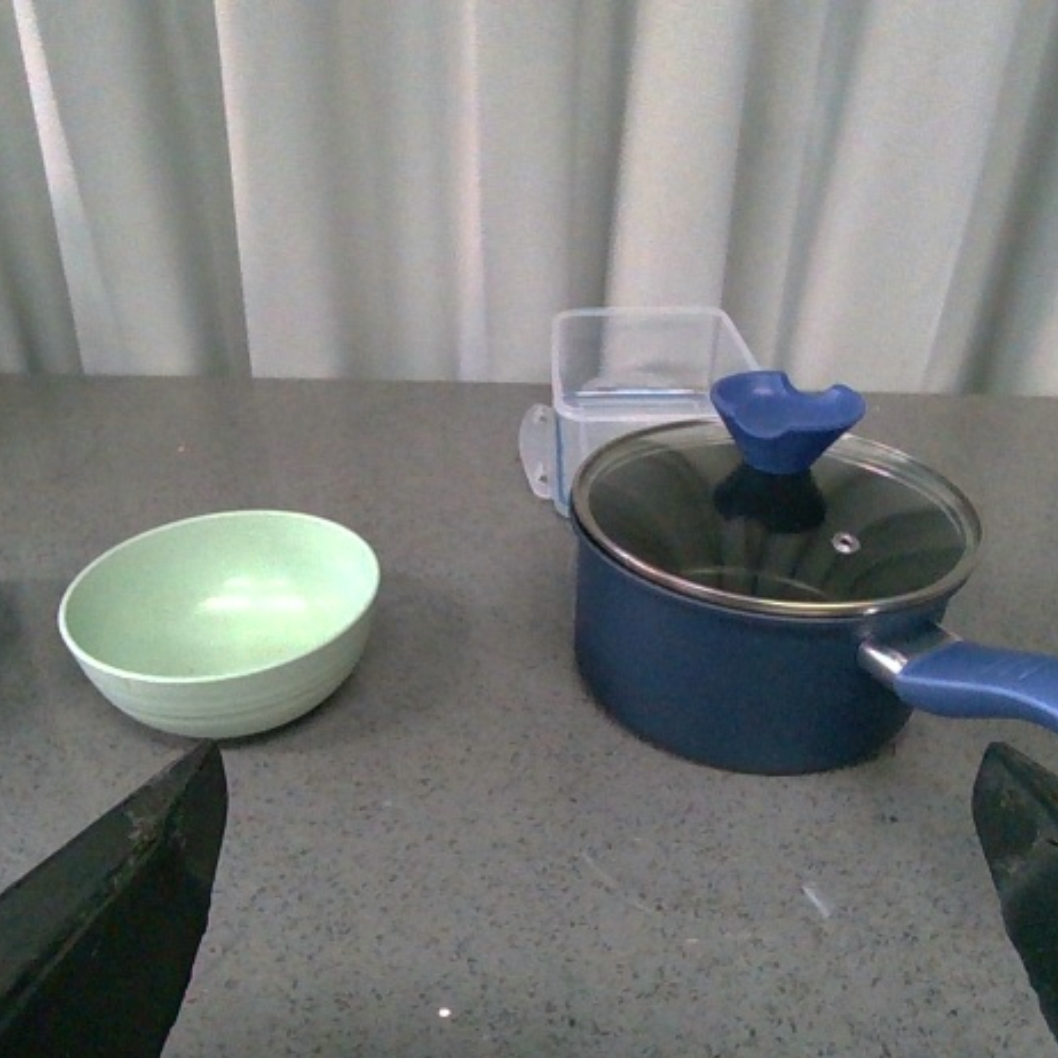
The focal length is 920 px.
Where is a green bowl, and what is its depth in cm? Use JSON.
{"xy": [218, 624], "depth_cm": 45.0}
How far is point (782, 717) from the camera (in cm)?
35.3
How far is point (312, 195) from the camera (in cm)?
71.0
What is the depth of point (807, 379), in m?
0.771
